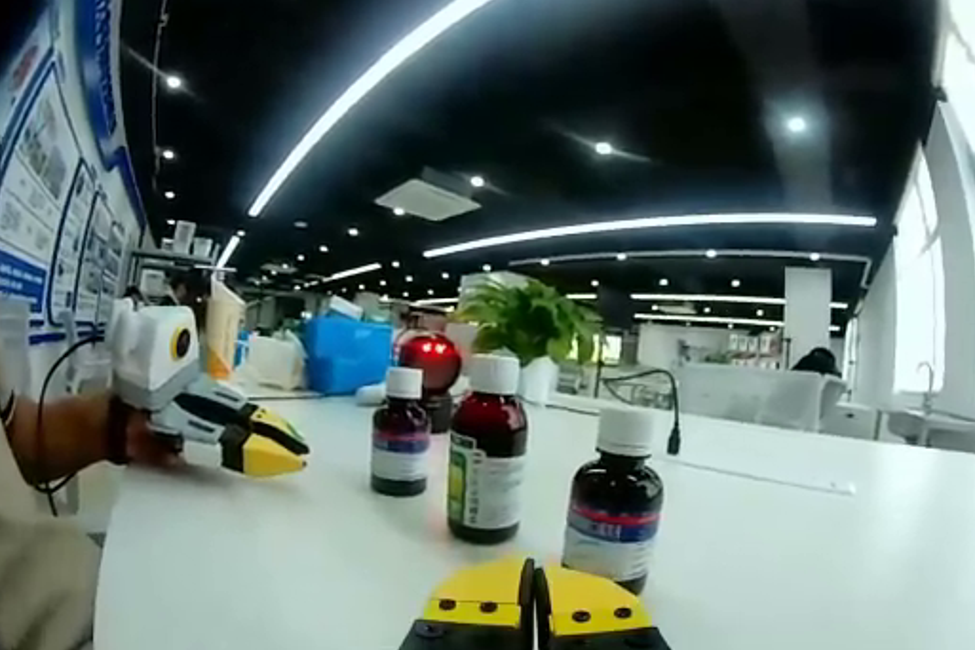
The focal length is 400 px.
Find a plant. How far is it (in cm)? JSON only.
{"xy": [527, 320], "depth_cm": 96.1}
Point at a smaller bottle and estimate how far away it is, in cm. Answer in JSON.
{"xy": [616, 498], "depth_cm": 17.4}
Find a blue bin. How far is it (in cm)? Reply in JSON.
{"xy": [346, 348], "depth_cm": 71.7}
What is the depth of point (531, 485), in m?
0.371
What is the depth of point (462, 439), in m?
0.228
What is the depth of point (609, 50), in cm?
196.9
